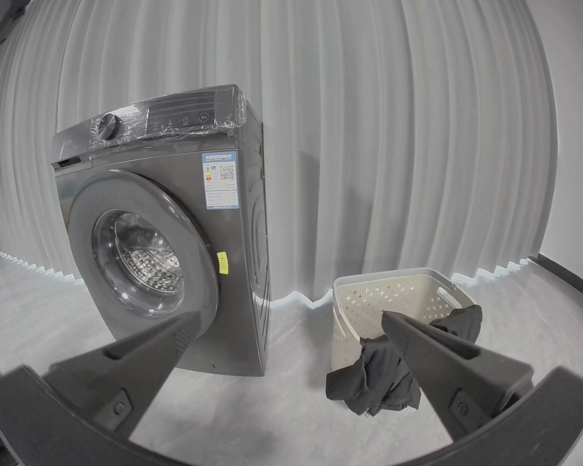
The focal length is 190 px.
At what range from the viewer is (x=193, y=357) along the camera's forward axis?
0.550m

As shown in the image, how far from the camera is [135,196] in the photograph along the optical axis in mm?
331

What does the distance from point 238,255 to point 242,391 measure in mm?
515

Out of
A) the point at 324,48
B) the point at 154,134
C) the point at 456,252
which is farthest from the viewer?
the point at 456,252

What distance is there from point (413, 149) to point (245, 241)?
2.563ft

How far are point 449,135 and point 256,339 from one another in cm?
111.9

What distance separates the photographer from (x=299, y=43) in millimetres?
584

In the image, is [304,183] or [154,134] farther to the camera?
[304,183]

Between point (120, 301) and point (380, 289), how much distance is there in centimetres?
82.9

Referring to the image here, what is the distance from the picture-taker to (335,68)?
0.608 metres

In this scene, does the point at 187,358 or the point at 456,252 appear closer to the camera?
the point at 187,358

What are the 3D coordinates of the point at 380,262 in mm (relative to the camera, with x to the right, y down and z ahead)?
(441, 151, 923)

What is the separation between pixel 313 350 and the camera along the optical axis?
725 mm

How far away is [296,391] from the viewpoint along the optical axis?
1.834 ft

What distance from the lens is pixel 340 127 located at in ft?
2.376

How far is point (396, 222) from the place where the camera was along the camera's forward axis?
33.77 inches

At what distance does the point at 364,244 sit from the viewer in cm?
87.0

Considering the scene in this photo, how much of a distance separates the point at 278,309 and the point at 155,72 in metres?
1.319

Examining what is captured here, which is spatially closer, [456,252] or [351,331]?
[351,331]

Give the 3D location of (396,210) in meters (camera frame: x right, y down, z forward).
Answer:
(0.488, -0.098, 0.842)

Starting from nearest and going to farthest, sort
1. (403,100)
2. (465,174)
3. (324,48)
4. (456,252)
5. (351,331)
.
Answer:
(351,331), (324,48), (403,100), (465,174), (456,252)

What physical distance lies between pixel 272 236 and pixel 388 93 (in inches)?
31.55

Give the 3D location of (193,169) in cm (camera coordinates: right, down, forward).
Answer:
(-19.0, -12.2, 34.1)
